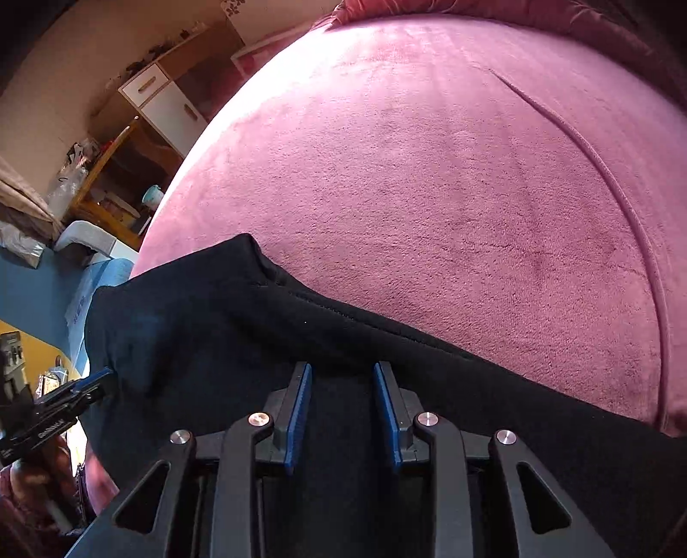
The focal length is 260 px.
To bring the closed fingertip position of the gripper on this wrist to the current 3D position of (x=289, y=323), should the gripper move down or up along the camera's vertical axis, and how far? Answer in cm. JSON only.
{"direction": "up", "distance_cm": 2.4}

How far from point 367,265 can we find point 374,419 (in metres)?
0.09

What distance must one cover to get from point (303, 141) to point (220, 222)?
4.32 inches

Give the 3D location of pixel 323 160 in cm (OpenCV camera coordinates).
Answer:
(-1.5, -11.6, 19.7)

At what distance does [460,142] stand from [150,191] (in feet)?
4.20

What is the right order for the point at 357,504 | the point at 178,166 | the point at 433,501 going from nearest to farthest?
the point at 433,501 < the point at 357,504 < the point at 178,166

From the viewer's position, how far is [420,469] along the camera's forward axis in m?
0.06

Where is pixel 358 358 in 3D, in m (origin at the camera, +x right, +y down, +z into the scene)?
(0.008, 0.028, 0.126)

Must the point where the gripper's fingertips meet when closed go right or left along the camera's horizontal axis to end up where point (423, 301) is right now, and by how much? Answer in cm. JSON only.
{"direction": "right", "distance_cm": 4.1}

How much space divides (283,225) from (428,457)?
17.0 centimetres

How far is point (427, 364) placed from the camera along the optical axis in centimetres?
11.5

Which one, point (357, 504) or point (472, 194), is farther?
point (472, 194)

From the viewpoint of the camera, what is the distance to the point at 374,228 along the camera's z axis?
0.16m

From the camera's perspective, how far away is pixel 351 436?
0.12 m

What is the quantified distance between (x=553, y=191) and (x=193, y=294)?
10.03 inches

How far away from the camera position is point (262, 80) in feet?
1.24

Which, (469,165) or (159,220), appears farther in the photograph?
(159,220)

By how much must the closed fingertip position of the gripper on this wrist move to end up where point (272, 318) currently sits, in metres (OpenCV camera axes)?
(-0.038, -0.027, 0.008)

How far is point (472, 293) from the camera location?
12.5 cm

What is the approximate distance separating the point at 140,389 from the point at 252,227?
0.543ft

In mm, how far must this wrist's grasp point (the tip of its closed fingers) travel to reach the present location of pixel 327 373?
9

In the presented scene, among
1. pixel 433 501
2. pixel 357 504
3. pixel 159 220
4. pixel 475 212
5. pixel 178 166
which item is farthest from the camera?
pixel 178 166

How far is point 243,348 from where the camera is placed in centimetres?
14.4

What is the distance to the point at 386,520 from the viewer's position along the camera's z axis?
9.0 cm

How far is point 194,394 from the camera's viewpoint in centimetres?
14.4

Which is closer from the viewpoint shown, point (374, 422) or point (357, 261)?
point (374, 422)

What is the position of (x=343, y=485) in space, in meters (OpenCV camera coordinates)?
(0.001, 0.089, 0.104)
